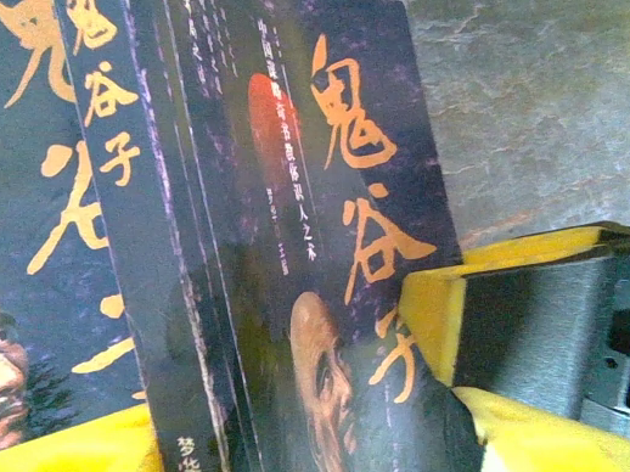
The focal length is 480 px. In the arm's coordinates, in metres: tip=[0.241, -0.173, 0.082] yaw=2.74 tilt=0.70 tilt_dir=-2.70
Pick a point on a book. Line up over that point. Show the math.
Book: at (39, 357)
Spot straight below the gripper: (239, 363)
Offset right in the image ≈ -0.052 m
Offset up in the image ≈ 0.007 m
Image right, in the arm's axes = (cos(yaw), sin(yaw)) = (cos(2.74), sin(2.74)) = (-0.920, 0.391)
Image up, in the arm's axes = (-sin(yaw), cos(yaw)) = (-0.391, -0.920)
Move = offset right * image right + offset up * image up = -0.052 * (-0.920, 0.391) + 0.007 * (-0.391, -0.920) = (0.045, -0.027) m
New position = tip + move = (0.241, -0.173) + (0.045, -0.027) = (0.286, -0.200) m
Distance to move = sqrt(0.045^2 + (-0.027)^2) = 0.052 m
Lined up before moving (within 0.02 m)? 0.052 >= 0.02, so no
